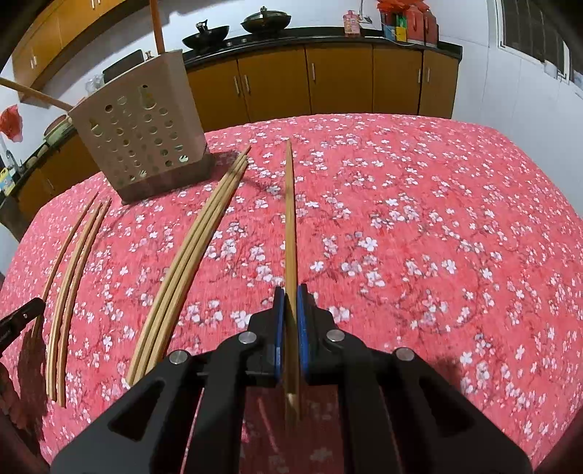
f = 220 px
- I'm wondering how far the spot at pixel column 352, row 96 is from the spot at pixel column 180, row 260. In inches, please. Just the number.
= 55.9
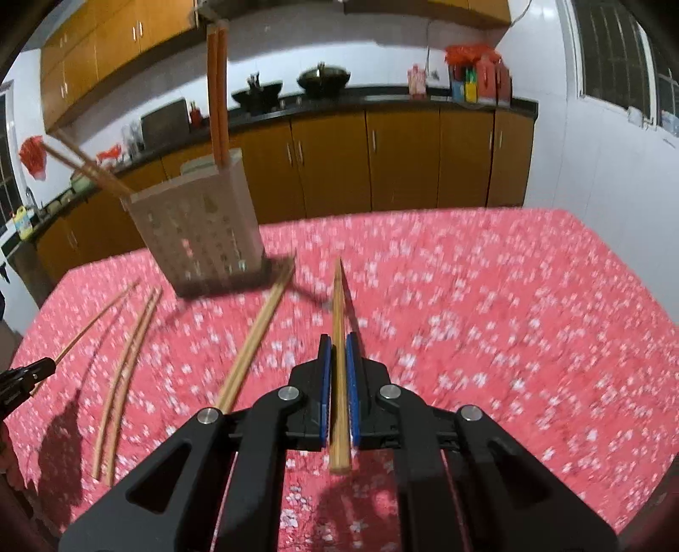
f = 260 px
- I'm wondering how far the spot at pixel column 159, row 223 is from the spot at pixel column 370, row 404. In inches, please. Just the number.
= 10.2
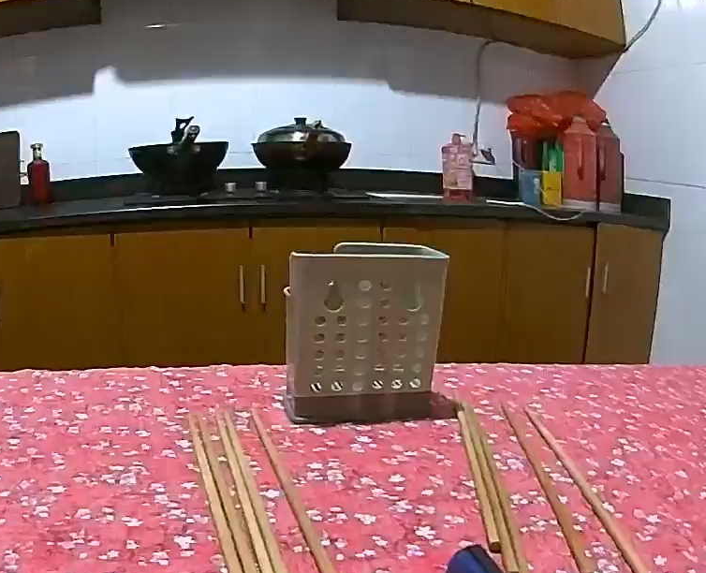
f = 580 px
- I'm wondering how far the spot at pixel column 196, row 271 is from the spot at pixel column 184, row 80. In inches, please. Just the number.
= 33.9
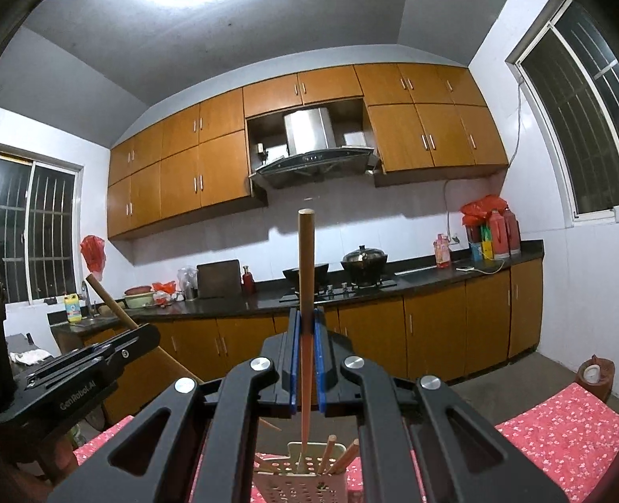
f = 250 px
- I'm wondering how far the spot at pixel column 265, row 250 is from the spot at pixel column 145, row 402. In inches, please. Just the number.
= 65.1
